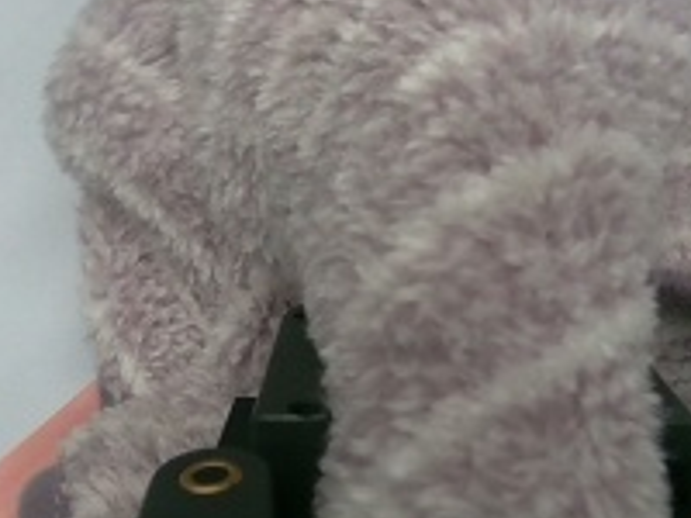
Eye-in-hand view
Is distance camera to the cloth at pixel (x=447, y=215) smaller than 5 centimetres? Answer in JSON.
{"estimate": false}

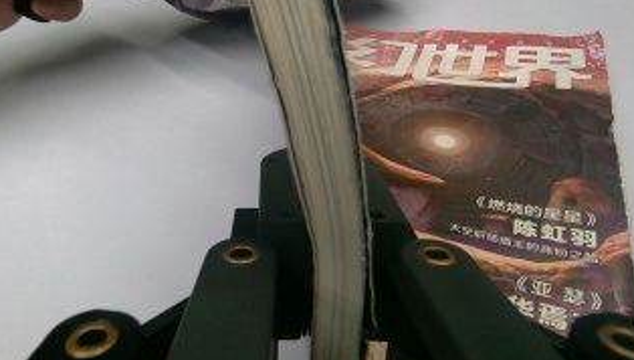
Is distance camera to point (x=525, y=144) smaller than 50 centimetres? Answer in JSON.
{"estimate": true}

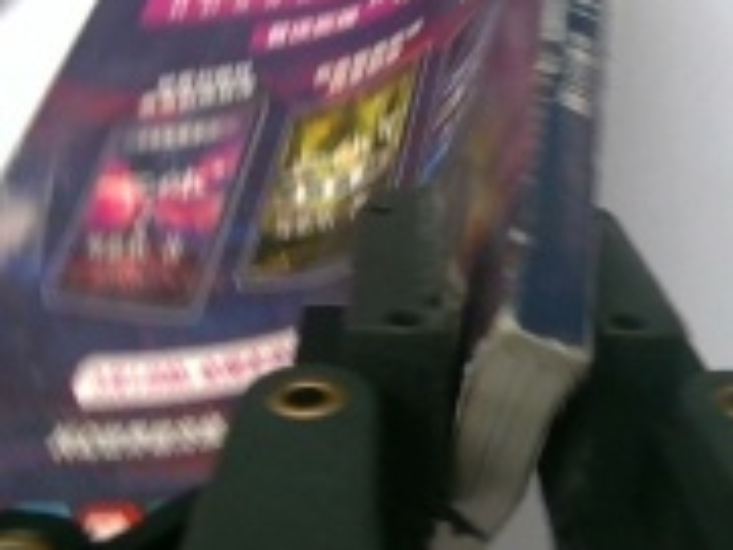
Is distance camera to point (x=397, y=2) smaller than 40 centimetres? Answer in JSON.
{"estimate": true}

